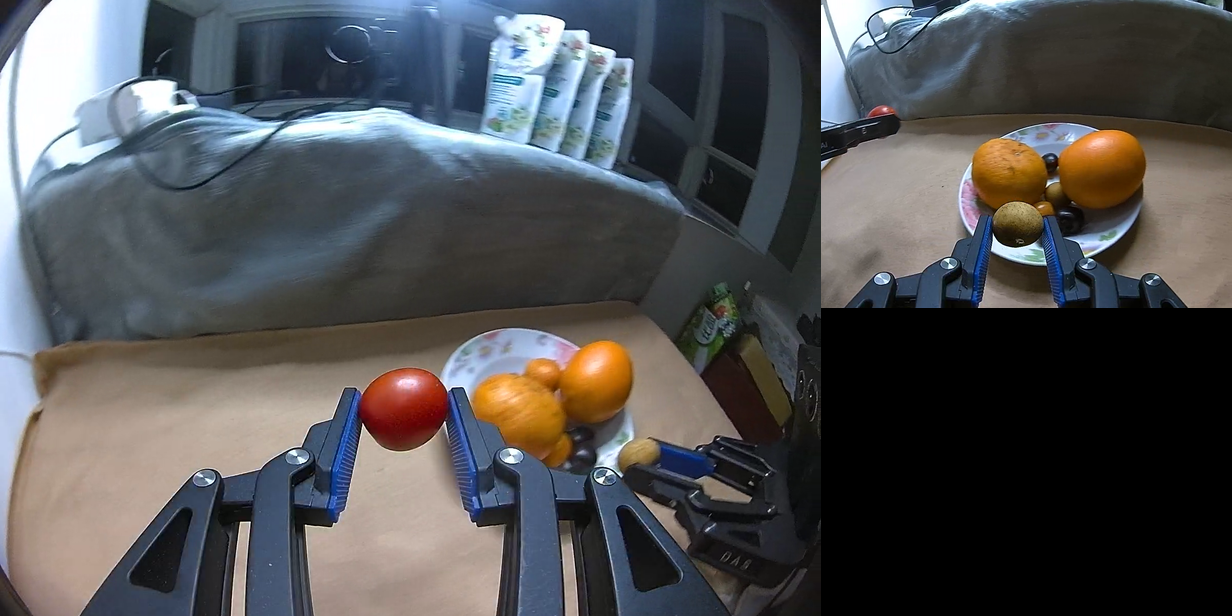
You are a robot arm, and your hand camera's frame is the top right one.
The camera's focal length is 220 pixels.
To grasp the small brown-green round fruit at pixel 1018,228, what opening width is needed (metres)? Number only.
0.028
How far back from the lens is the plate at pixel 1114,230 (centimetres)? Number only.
15.5
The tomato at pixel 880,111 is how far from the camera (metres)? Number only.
0.173
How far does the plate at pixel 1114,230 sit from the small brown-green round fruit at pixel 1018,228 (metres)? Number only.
0.089
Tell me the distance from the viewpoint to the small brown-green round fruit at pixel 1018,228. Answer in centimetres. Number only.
11.2
